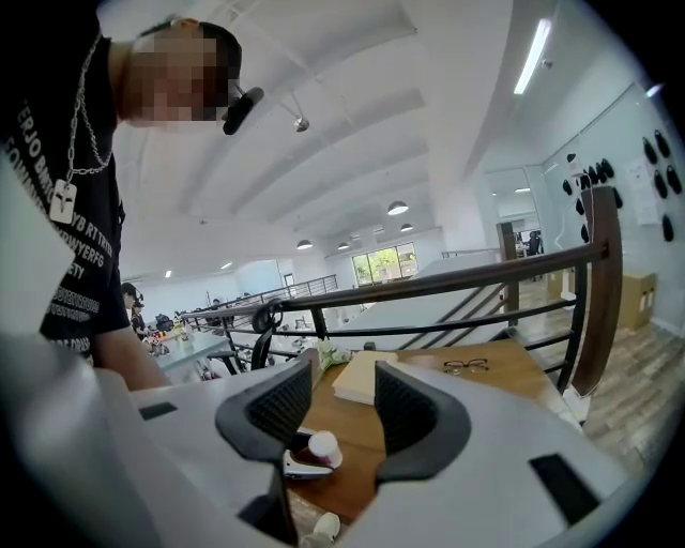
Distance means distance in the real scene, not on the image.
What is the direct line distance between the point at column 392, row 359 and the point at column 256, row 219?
5817 mm
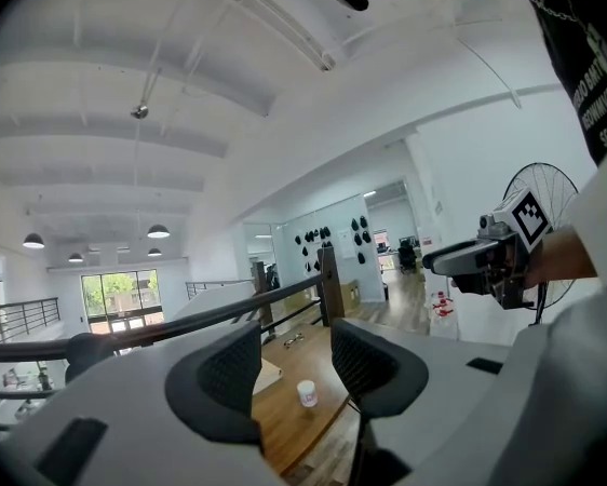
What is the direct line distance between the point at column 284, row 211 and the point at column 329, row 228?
1541 mm
